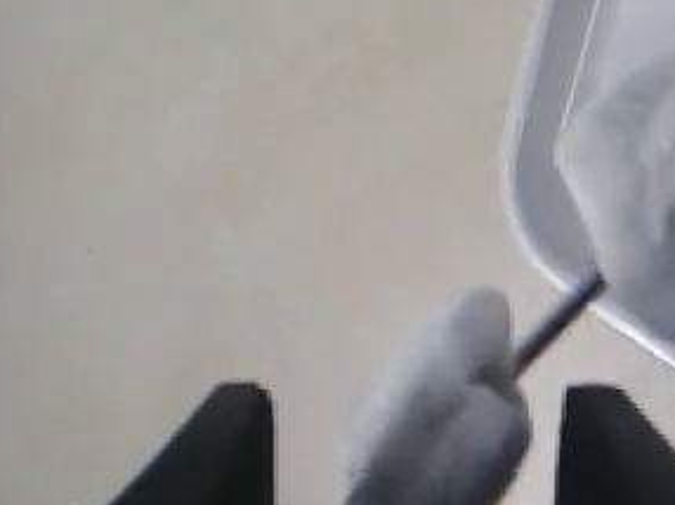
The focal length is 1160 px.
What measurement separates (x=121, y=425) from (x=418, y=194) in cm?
25.5

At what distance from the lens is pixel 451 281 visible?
33.6cm

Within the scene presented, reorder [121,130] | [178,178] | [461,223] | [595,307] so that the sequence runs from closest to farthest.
[595,307] < [461,223] < [178,178] < [121,130]

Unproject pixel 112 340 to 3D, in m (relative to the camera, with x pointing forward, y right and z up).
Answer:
(0.553, -0.103, -0.040)

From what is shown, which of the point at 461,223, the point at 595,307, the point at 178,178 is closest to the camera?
the point at 595,307

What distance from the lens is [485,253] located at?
32.2cm

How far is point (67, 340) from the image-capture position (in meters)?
0.604

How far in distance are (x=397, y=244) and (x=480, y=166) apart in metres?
0.047

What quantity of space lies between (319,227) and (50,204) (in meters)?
0.262

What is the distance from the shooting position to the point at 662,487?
0.095m

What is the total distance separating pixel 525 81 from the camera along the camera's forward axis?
289 millimetres

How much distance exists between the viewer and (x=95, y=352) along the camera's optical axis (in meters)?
0.574

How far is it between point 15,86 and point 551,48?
0.439 metres

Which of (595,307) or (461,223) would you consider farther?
(461,223)

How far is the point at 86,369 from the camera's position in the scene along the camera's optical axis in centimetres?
58.4

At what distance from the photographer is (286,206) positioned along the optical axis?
414mm

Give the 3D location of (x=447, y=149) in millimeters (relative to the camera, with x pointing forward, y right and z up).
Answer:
(334, 32, 30)

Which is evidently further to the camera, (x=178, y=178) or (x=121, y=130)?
(x=121, y=130)

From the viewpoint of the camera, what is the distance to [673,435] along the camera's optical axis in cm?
26.9

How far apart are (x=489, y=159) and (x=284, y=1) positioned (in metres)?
0.124

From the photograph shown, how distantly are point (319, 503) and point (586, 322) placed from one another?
14.9cm

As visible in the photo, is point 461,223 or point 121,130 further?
point 121,130

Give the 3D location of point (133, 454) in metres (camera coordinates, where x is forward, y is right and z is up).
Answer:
(0.538, -0.090, -0.089)
